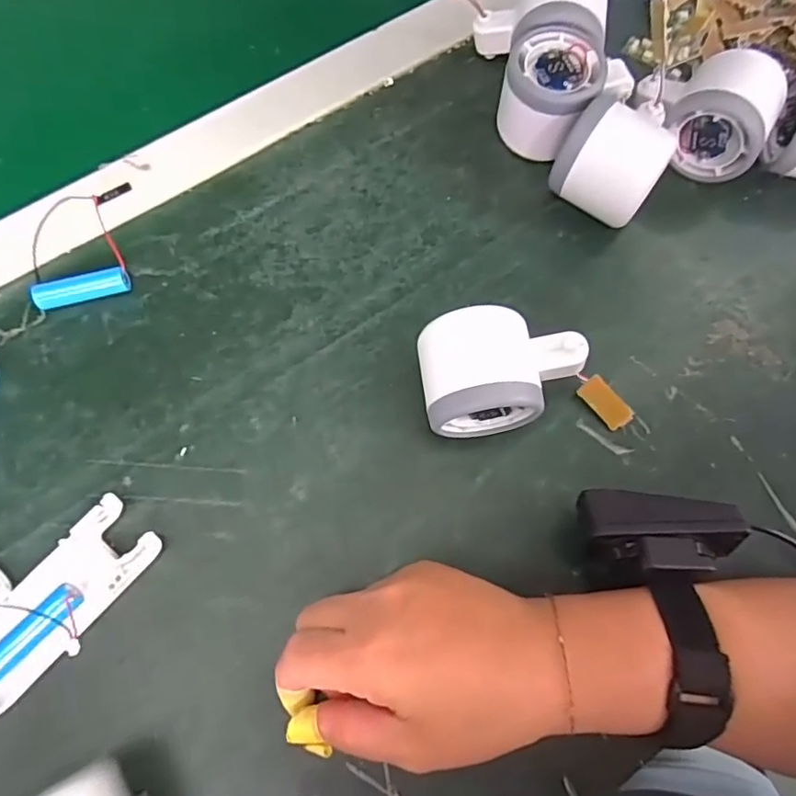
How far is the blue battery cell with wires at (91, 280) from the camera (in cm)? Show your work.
Endpoints: (74, 195), (74, 305)
Real size ≈ 6.5 cm
Apparent size = 305 - 195 = 110 px
Focal length ≈ 560 px
Depth = focal length × real size / apparent size = 560 × 6.5 / 110 = 33.1 cm
